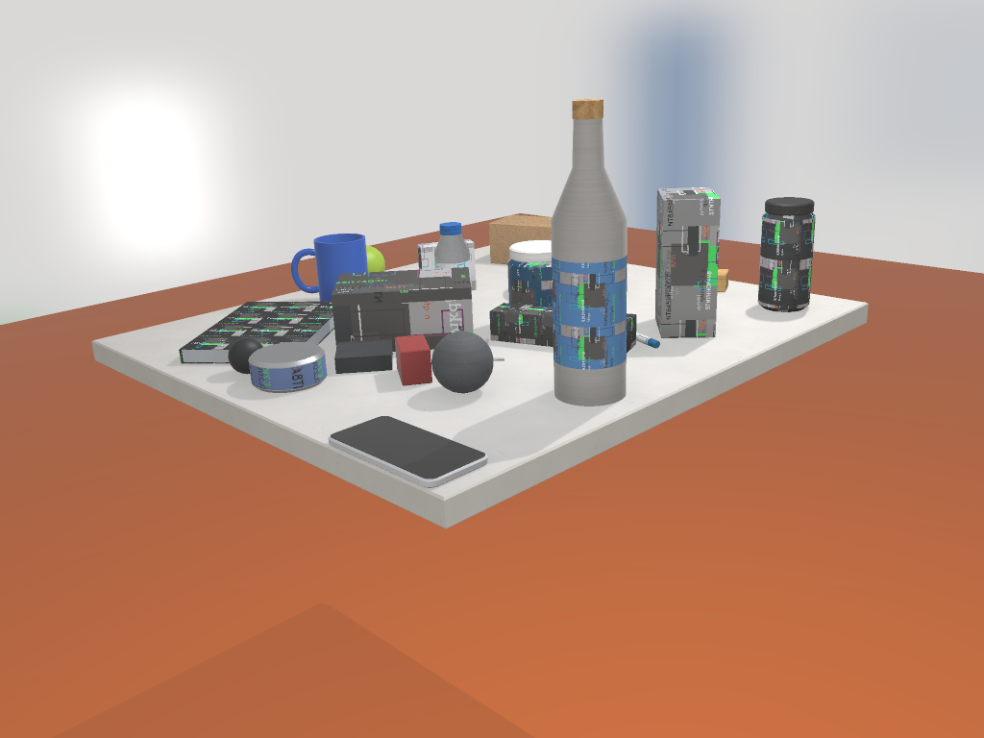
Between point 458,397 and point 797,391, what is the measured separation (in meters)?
2.839

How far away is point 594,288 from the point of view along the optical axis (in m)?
0.937

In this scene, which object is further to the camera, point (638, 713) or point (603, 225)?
point (638, 713)

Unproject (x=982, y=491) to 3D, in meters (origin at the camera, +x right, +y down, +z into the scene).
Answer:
(1.428, 0.357, 2.773)

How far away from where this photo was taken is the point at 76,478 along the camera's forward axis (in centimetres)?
312.1

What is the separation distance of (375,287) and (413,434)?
0.321 m

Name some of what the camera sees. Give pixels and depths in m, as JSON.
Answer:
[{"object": "bottle", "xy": [589, 273], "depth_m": 0.932}, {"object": "mug", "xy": [332, 261], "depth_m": 1.359}]

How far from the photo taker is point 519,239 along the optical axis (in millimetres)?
1584

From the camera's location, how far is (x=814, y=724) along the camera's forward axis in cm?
187.7

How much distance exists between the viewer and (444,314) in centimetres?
116.6

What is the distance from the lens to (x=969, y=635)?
83.71 inches

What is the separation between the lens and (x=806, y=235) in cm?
123.6

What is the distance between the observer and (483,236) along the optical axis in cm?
668.7

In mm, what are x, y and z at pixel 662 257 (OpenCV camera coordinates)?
(206, -135, 1151)

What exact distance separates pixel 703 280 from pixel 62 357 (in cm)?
392.3

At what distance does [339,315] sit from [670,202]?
16.51 inches

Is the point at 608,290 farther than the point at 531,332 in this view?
No

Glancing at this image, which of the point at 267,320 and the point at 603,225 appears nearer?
the point at 603,225
